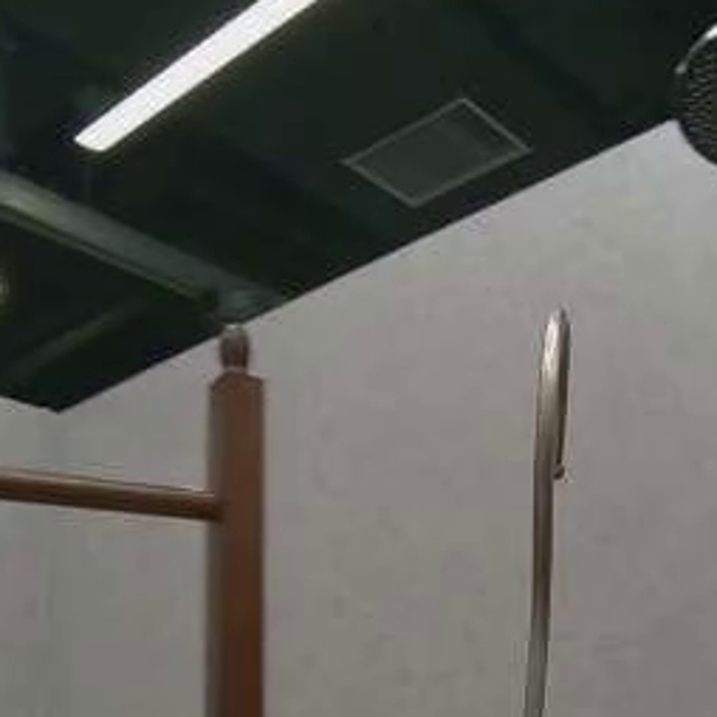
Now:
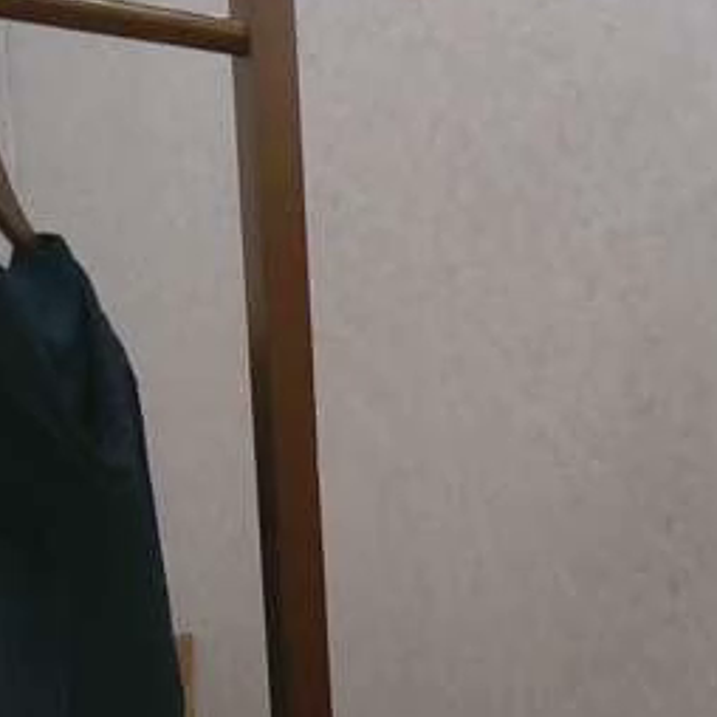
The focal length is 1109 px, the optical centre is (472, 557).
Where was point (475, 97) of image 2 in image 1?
[469, 517]
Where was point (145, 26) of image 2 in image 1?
[123, 501]
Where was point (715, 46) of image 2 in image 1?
[686, 476]
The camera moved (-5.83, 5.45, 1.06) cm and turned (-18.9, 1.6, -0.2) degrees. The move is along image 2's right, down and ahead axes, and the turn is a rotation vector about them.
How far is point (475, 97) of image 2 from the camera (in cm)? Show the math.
Same point in image 1: (469, 517)
Lens distortion: small
Corrected for the turn = (469, 517) rotated by (18.9, -1.6, 0.2) degrees = (437, 132)
Parallax in x = 437 - 475 = -38 px
Pixels from centre = 437 - 472 = -35 px
Depth = (focal length * move right - pixels from centre * move ahead) / parallax = (1109 * (-5.83) - (-35) * 1.06) / (-38) = (-6465.47 - (-37.1)) / (-38) = -6428.37 / (-38) = 169.2 cm
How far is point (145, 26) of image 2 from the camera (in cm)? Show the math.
Same point in image 1: (123, 501)
Lens distortion: small
Corrected for the turn = (123, 501) rotated by (18.9, -1.6, 0.2) degrees = (61, 110)
Parallax in x = 61 - 145 = -84 px
Pixels from centre = 61 - 472 = -411 px
Depth = (focal length * move right - pixels from centre * move ahead) / parallax = (1109 * (-5.83) - (-411) * 1.06) / (-84) = (-6465.47 - (-435.66)) / (-84) = -6029.81 / (-84) = 71.8 cm
